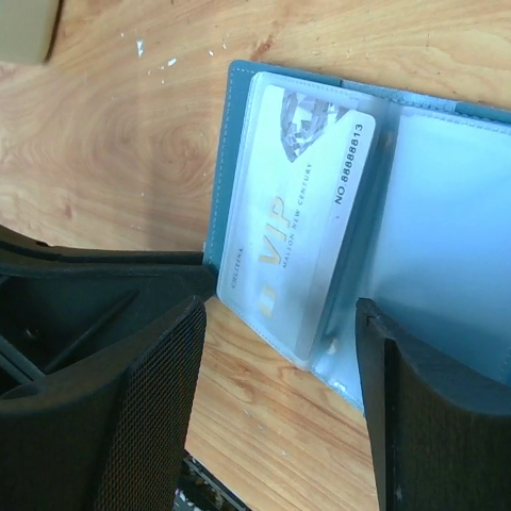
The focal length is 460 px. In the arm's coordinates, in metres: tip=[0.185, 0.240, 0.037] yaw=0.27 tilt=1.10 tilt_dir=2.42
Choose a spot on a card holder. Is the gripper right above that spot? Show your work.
Card holder: pixel (491, 234)
Spot straight below the gripper: (308, 309)
Error right in the picture ≈ 0.063 m
Error up in the picture ≈ 0.025 m
Picture right, in the arm's axes = (cos(yaw), sin(yaw)) = (cos(0.27), sin(0.27)) = (0.964, 0.267)
Picture up, in the arm's axes = (-sin(yaw), cos(yaw)) = (-0.267, 0.964)
Move = error right · picture right + error up · picture up = 0.063 · (0.964, 0.267) + 0.025 · (-0.267, 0.964) = (0.054, 0.041) m
Target = tip + move = (0.185, 0.240) + (0.054, 0.041) = (0.239, 0.281) m
Distance to move = √(0.054² + 0.041²) = 0.068 m
Lined up (within 0.02 m)? 0.068 ≥ 0.02, so no
